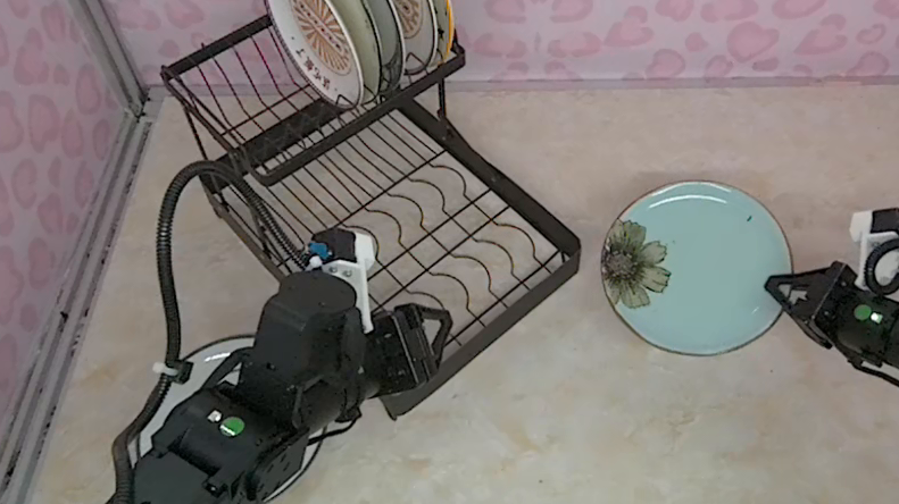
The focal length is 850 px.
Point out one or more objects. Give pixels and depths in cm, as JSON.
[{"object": "black wire dish rack", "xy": [439, 224], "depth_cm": 105.3}, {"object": "orange sunburst plate", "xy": [300, 24], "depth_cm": 94.9}, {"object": "white plate black rings", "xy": [136, 435], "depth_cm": 60.3}]
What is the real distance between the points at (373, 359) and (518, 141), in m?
0.535
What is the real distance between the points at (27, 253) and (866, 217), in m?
0.952
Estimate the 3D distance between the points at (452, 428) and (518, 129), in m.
0.440
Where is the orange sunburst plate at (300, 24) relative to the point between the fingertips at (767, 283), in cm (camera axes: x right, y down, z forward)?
-50.1, -28.0, 6.5
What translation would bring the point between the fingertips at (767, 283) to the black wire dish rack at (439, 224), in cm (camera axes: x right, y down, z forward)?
-35.3, -4.9, 16.9
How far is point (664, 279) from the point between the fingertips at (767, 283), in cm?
10.6
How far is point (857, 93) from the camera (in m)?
1.231
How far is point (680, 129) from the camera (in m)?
1.181
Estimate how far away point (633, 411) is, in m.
0.920
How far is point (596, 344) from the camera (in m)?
0.975
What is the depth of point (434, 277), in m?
1.009
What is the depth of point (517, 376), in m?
0.948
